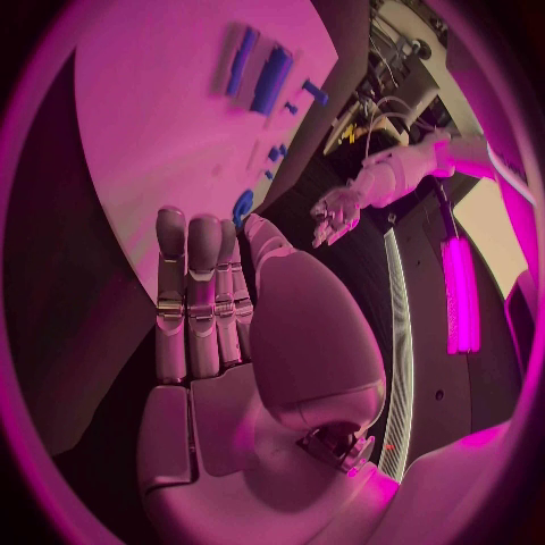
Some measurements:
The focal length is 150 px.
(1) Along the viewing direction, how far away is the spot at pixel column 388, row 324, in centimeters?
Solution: 161.1
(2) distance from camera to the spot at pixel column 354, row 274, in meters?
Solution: 1.506
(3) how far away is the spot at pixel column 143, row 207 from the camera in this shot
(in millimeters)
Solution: 110
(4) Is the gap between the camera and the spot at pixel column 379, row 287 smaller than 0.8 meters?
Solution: no
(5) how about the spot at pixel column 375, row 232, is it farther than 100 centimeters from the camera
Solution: yes
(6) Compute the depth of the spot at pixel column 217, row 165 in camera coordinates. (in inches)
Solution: 6.8
